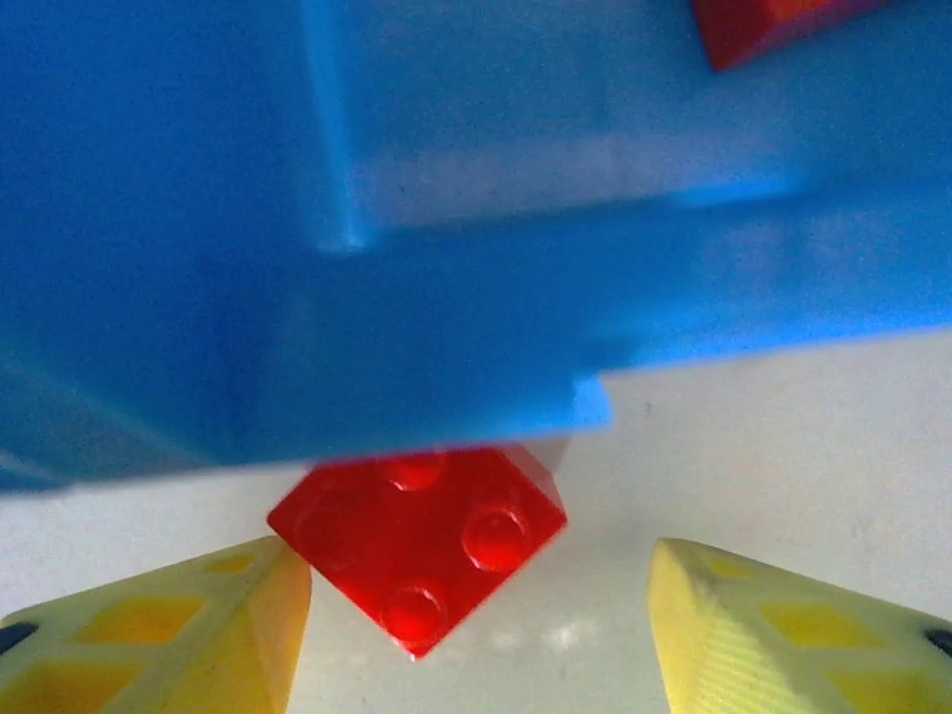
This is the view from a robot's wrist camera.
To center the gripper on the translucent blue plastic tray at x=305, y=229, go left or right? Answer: left
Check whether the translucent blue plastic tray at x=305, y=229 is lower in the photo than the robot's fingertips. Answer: no
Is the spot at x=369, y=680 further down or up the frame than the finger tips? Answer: down
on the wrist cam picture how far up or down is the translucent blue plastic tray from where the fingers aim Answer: up: 4.9 centimetres
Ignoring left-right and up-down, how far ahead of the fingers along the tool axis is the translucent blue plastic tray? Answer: 2.3 centimetres
